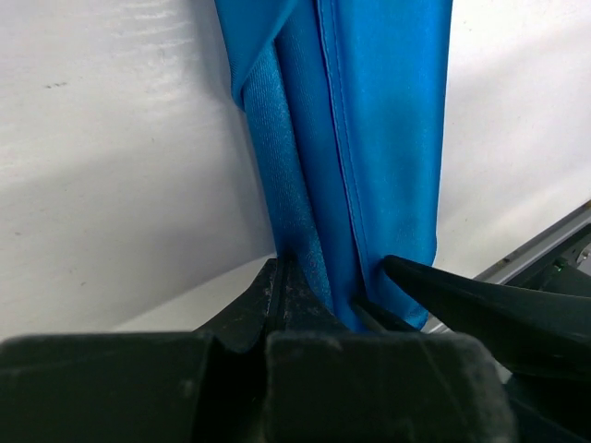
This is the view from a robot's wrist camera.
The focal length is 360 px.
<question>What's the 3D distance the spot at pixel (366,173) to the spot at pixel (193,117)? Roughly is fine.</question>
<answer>I get 0.07m.</answer>
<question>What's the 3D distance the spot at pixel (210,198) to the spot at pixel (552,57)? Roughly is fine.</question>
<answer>I get 0.21m.</answer>
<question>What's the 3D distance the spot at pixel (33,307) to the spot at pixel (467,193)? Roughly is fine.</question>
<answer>I get 0.23m.</answer>
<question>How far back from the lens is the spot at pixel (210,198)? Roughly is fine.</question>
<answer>Estimated at 0.13m.</answer>
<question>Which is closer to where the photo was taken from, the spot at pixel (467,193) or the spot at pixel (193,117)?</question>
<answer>That would be the spot at pixel (193,117).</answer>
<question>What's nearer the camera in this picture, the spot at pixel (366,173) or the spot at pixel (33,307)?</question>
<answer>The spot at pixel (33,307) sits closer.</answer>
